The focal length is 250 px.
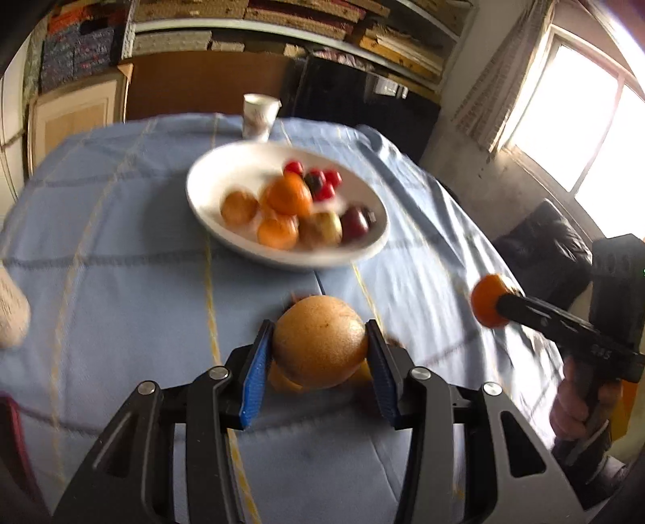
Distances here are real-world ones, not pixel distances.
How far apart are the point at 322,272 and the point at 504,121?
1473mm

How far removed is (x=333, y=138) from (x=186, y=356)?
576 mm

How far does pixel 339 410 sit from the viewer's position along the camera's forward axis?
0.561ft

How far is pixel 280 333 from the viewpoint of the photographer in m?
0.11

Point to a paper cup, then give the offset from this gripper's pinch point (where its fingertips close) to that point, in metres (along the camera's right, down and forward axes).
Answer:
(260, 115), offset (-0.108, -0.314, 0.261)

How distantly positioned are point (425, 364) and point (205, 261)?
9.54 inches

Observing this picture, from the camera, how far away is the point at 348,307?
11.6cm

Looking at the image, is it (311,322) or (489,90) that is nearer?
(311,322)

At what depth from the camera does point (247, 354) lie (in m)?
0.09

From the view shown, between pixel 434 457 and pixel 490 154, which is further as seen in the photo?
pixel 490 154

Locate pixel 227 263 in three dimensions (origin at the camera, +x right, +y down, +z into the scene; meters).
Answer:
(-0.089, -0.002, 0.231)

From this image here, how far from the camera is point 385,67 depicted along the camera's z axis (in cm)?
113.4

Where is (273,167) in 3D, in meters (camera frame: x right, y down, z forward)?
(-0.071, -0.152, 0.358)

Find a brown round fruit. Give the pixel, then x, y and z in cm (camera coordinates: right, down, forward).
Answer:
[321, 341], at (0.1, 3.1, 9.9)

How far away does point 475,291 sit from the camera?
162 millimetres

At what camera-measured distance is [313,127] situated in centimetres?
55.3

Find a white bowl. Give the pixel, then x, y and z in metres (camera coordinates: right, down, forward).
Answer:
[226, 161], at (-0.129, -0.145, 0.309)

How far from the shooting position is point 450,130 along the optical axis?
1.33 meters

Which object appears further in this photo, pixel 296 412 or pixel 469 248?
pixel 469 248

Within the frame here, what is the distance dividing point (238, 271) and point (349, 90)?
49.95 inches
